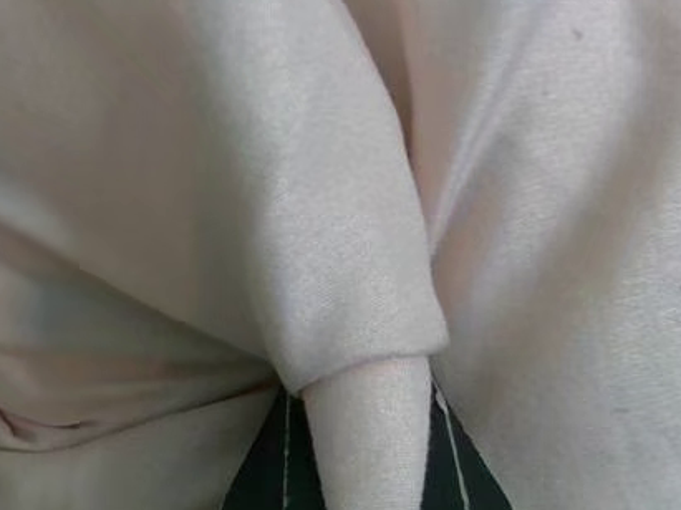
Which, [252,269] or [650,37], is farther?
[650,37]

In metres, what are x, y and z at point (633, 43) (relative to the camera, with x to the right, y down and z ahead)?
(0.038, -0.027, 0.092)

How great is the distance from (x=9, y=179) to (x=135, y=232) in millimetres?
20

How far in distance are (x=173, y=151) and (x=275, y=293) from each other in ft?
0.072

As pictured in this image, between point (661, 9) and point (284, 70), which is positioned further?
point (661, 9)

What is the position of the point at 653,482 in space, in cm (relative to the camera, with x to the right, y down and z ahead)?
(3.8, 2.8, 8.4)

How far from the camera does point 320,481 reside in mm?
70

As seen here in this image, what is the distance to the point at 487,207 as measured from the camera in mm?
89

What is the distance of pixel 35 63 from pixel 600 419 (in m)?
0.083

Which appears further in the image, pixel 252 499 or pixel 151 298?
pixel 151 298

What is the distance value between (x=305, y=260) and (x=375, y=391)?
15mm

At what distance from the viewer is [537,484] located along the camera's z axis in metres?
0.085

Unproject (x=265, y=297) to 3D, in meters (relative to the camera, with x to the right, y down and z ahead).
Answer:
(-0.008, 0.004, 0.071)

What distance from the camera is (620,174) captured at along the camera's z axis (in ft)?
0.294

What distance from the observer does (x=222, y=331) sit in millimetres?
89

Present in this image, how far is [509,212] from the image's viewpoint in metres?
0.089

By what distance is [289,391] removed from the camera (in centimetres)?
7.8

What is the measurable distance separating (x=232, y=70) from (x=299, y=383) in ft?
0.109

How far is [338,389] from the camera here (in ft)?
0.228

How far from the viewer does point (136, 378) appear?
4.01 inches

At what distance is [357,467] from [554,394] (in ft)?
0.102
